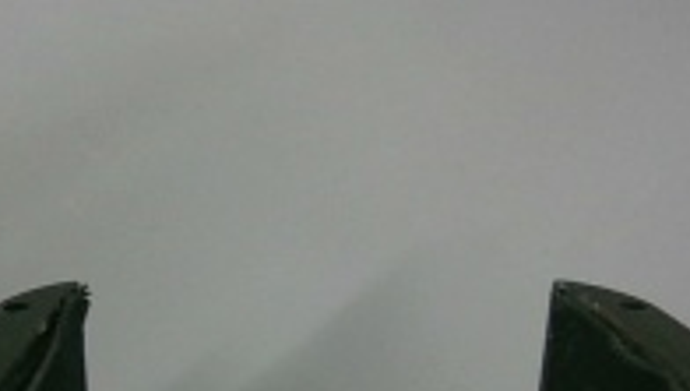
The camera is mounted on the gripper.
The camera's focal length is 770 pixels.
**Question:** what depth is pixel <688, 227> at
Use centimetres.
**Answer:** about 20.2 centimetres

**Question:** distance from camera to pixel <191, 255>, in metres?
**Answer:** about 0.158 metres

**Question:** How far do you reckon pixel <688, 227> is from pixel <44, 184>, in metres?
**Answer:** about 0.155 metres

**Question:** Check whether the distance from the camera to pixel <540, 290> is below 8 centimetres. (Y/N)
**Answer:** N

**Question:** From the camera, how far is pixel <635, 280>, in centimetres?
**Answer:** about 19.0 centimetres

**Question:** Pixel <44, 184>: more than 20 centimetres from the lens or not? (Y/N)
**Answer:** N

